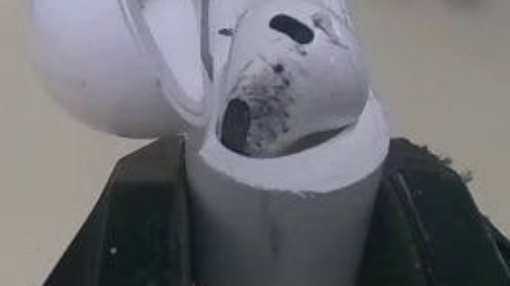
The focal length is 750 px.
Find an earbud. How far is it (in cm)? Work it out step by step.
Pixel: (295, 79)
Endpoints: (222, 77), (367, 77)
Size in pixels = 367 - 222 = 145 px
Actual size ≈ 1.4 cm
Distance = focal length * actual size / size in pixels = 750 * 1.4 / 145 = 7.2 cm
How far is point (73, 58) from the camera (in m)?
0.07
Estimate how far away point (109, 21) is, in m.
0.07
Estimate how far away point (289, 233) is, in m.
0.07
